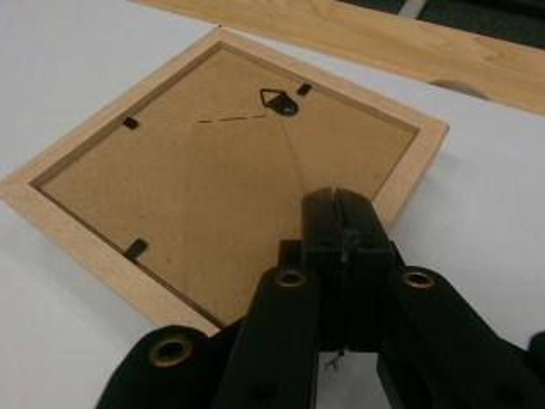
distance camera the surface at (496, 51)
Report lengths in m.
0.247 m

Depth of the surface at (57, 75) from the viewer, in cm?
21.5 cm

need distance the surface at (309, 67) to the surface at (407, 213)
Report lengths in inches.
3.1 in

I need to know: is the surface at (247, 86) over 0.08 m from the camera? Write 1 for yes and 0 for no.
1

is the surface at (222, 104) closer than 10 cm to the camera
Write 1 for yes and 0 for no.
0

